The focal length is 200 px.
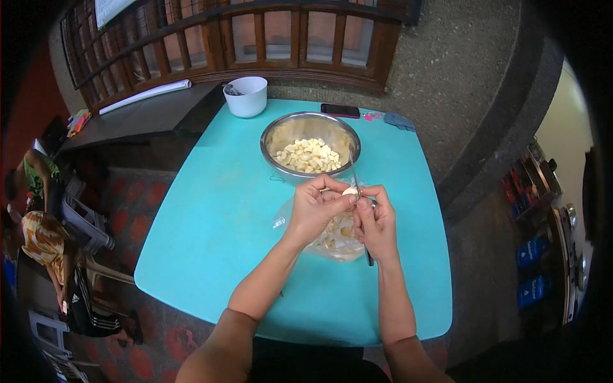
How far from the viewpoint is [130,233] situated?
115.2 centimetres

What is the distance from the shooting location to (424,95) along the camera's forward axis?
26.58 inches

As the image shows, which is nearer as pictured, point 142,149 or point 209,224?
point 209,224

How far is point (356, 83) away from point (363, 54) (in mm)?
319

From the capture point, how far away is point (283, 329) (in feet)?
1.150

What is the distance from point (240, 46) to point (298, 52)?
0.499 meters

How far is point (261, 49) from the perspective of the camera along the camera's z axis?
0.622 m

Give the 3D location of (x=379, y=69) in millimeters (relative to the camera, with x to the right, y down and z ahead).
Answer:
(314, -503, 608)

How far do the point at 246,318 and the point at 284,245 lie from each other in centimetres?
15.2

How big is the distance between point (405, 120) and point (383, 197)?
0.663 meters

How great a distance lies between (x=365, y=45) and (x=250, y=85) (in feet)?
2.183

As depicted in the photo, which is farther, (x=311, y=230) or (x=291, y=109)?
(x=291, y=109)

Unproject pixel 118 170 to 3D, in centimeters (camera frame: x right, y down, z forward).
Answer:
(-206.9, -30.0, 149.5)

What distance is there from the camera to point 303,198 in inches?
11.23

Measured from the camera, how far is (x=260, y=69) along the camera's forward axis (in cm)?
70.6

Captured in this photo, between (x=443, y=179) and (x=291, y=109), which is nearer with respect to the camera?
(x=291, y=109)

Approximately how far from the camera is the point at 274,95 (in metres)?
0.841

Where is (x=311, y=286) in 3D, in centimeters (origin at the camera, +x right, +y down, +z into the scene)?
(2.5, 20.2, 41.2)

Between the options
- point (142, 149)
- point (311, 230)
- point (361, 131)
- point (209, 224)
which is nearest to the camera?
point (311, 230)

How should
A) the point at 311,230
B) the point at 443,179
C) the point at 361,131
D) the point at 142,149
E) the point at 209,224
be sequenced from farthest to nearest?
the point at 142,149 > the point at 443,179 > the point at 361,131 > the point at 209,224 > the point at 311,230

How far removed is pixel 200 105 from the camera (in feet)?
2.142

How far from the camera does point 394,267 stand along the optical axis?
27.0 centimetres

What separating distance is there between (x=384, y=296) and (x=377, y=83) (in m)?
0.746
